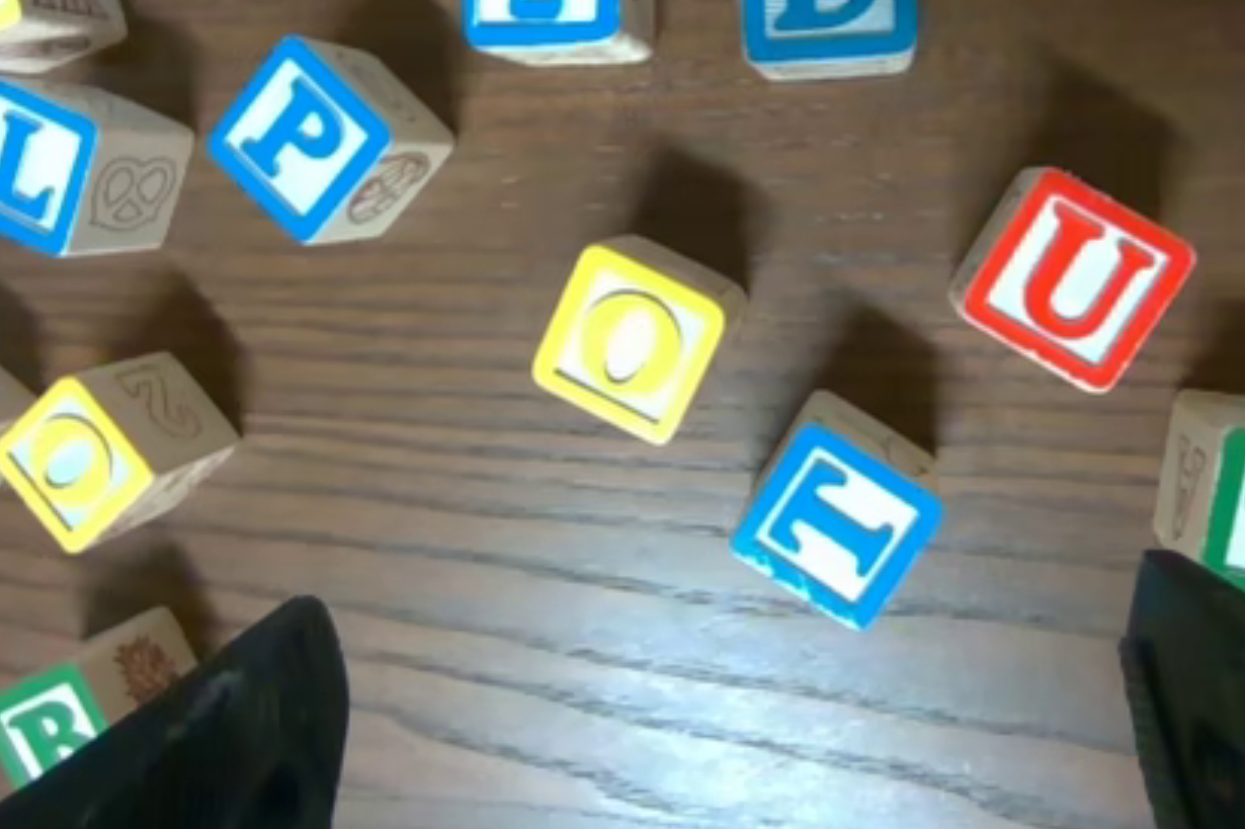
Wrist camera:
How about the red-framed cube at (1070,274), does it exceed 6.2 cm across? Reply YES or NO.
NO

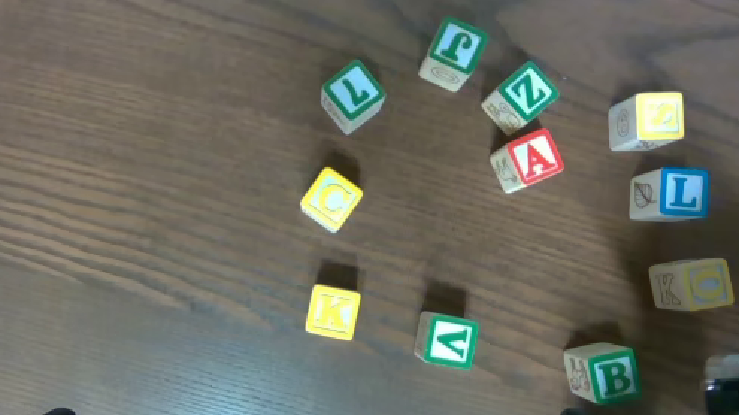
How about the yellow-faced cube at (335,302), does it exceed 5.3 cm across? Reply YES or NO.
NO

